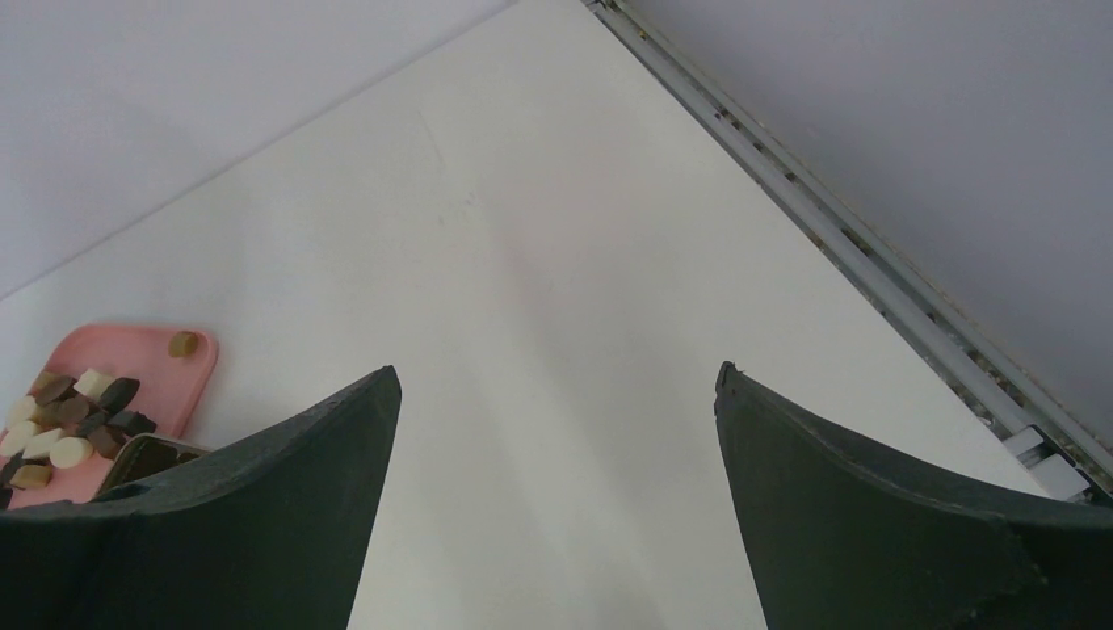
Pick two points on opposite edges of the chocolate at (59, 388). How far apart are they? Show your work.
True size ~ 4.1 cm
Edges: (36, 397), (75, 383)
Apparent size = sqrt((75 - 36)**2 + (397 - 383)**2) = 41 px
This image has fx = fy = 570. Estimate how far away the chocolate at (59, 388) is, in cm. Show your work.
Depth = focal length * true size / apparent size = 570 * 4.1 / 41 = 57.0 cm
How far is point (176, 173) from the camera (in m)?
0.649
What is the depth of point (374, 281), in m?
0.516
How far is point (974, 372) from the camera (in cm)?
37.2
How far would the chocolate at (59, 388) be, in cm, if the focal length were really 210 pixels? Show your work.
Depth = focal length * true size / apparent size = 210 * 4.1 / 41 = 21.0 cm
